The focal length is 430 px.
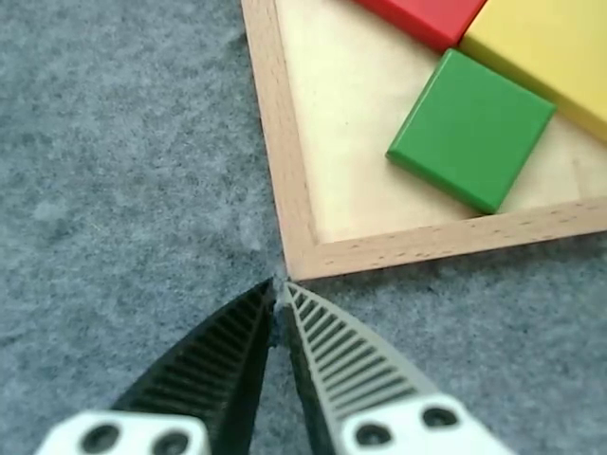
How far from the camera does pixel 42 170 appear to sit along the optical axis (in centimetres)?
13.9

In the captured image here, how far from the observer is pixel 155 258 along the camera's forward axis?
135 mm

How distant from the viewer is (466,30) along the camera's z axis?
0.398ft

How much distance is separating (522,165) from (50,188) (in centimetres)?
14.2

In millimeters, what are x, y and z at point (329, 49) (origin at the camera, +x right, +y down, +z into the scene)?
(8, -55, 132)

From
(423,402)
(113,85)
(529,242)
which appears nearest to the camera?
(423,402)

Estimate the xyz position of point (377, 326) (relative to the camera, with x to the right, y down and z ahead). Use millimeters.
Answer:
(22, 30, 128)

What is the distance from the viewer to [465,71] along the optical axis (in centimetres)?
11.9

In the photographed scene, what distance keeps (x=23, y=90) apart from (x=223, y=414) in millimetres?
126

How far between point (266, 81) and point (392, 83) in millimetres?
38

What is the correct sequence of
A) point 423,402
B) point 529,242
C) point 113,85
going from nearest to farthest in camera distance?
point 423,402
point 529,242
point 113,85

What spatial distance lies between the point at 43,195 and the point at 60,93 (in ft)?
0.111

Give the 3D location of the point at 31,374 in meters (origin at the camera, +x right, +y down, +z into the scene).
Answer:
(-0.085, 0.046, 0.135)

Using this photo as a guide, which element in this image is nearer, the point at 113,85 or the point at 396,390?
the point at 396,390

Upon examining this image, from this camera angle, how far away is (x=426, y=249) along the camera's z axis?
12.0 cm

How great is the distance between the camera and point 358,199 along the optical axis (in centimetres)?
12.9

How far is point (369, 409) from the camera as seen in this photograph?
0.078 metres

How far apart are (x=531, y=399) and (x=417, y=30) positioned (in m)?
0.112

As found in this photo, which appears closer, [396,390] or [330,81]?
[396,390]

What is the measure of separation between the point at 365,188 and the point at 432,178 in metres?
0.019

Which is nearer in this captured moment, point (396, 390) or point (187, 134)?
point (396, 390)

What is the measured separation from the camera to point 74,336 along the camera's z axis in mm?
135

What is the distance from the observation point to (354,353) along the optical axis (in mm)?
93
